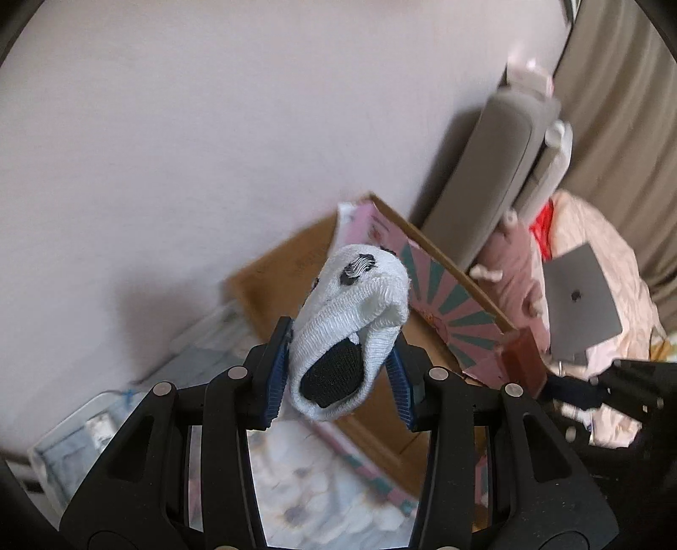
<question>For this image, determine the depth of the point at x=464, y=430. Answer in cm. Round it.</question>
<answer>6 centimeters</answer>
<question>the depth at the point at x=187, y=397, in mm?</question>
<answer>71 millimeters</answer>
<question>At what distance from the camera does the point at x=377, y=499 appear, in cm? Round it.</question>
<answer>21 centimeters</answer>
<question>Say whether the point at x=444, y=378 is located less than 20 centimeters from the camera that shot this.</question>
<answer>Yes</answer>
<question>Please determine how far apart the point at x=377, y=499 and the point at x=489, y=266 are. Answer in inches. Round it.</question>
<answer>18 inches</answer>
